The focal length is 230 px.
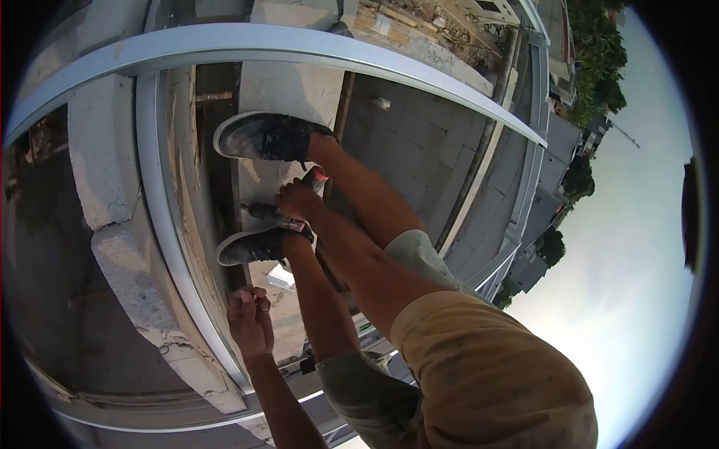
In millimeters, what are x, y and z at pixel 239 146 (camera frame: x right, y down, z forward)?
(-223, -145, 415)

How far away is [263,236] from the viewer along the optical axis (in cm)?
59.2

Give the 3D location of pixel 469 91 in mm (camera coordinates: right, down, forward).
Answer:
(262, -275, 394)

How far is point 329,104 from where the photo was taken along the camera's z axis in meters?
0.530

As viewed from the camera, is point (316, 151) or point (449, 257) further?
point (449, 257)

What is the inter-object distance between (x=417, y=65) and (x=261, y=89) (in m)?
0.325

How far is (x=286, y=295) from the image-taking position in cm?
90.4

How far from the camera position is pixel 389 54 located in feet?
0.891

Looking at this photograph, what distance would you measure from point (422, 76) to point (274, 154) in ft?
1.063

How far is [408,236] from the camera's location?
0.356 meters

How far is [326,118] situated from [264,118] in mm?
181

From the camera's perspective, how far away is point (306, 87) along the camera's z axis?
463mm

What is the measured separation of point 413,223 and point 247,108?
418 mm

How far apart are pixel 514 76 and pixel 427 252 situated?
4.401ft

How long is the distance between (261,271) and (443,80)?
0.753 meters

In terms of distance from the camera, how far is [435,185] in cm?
202.2

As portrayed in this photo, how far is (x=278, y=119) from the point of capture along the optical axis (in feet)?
1.406

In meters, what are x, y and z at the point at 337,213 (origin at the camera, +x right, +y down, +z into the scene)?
(-0.021, -0.008, 0.418)

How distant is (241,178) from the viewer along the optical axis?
51.7 cm
